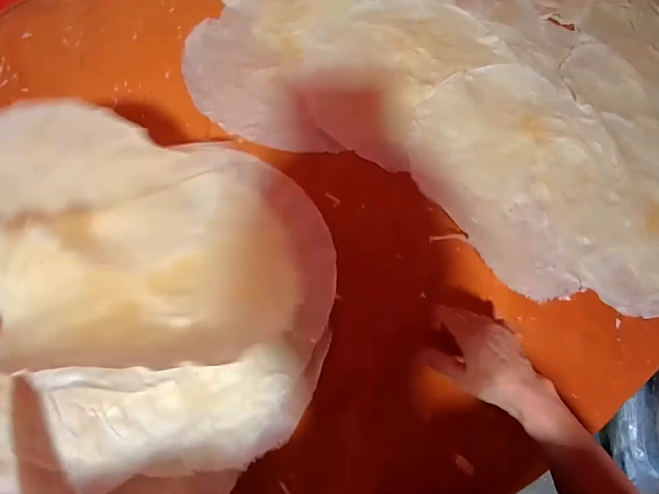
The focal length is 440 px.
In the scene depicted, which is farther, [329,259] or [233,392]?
[329,259]

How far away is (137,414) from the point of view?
405mm

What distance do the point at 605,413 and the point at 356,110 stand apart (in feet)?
1.83

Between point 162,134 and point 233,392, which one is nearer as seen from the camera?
point 233,392

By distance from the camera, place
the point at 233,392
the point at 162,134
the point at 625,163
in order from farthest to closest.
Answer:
the point at 625,163
the point at 162,134
the point at 233,392

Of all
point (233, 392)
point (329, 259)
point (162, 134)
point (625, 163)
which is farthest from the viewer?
point (625, 163)

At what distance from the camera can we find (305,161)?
57.2 centimetres

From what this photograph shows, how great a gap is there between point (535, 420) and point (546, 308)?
21.1 cm

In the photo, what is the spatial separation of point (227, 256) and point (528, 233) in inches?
15.66

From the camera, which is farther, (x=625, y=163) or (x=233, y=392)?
(x=625, y=163)

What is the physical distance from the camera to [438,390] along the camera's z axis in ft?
1.53

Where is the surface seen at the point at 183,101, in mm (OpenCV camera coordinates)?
(-214, -214, 591)

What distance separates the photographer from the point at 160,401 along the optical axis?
1.368 ft

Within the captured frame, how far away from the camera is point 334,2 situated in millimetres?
674

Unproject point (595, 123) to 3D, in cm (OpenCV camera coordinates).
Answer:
(47.2, -21.0, 64.1)

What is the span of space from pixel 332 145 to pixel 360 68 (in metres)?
0.15

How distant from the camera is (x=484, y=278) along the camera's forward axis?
52.6 centimetres

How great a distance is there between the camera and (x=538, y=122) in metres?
0.62

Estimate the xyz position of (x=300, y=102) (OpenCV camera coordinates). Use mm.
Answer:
(-40, -209, 605)

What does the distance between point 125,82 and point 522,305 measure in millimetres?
670

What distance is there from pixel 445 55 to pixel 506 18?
214mm

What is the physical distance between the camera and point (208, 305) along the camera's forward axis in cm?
40.1

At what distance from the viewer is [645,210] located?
586mm
